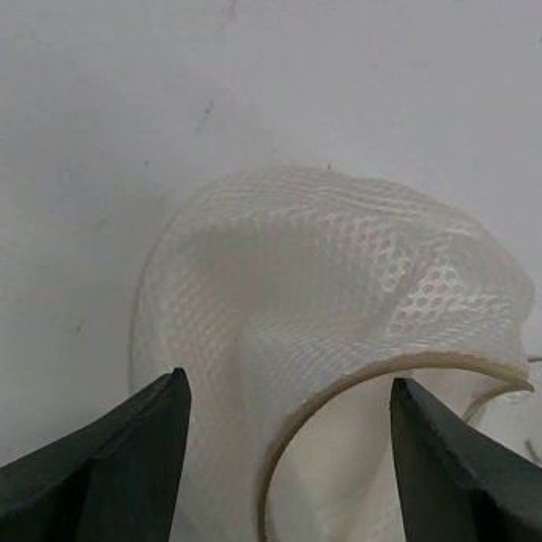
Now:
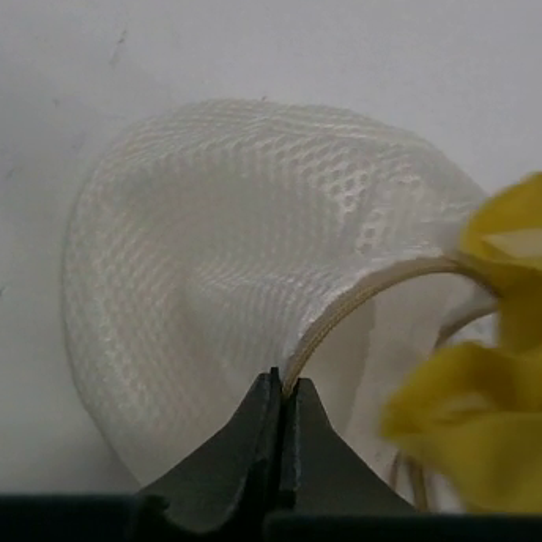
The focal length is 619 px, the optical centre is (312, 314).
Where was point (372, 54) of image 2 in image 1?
[434, 130]
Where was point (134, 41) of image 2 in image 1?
[220, 111]
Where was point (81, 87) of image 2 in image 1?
[169, 150]
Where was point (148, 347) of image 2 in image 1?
[204, 389]
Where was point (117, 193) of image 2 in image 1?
[191, 246]
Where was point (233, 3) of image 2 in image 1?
[311, 80]
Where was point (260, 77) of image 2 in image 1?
[328, 148]
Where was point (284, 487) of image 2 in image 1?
on the gripper
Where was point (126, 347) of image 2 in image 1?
hidden
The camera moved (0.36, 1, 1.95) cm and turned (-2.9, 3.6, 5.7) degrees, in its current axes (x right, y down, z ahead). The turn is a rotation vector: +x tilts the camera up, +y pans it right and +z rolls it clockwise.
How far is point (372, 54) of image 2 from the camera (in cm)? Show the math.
Match in image 1: (434, 130)
Lens distortion: small
Without the rotation = (434, 130) rotated by (2.9, -3.6, -5.7) degrees = (375, 88)
Parallax in y = 88 - 54 = 34 px
Pixels from centre = 88 - 314 = -226 px
Depth = (focal length × move down - pixels from centre × move ahead) / parallax = (619 × 1 - (-226) × 1.95) / 34 = (619 - (-440.7)) / 34 = 1059.7 / 34 = 31.2 cm
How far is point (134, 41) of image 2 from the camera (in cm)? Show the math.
Match in image 1: (220, 111)
Lens distortion: small
Without the rotation = (220, 111) rotated by (2.9, -3.6, -5.7) degrees = (156, 85)
Parallax in y = 85 - 41 = 44 px
Pixels from centre = 85 - 314 = -229 px
Depth = (focal length × move down - pixels from centre × move ahead) / parallax = (619 × 1 - (-229) × 1.95) / 44 = (619 - (-446.55)) / 44 = 1065.55 / 44 = 24.2 cm
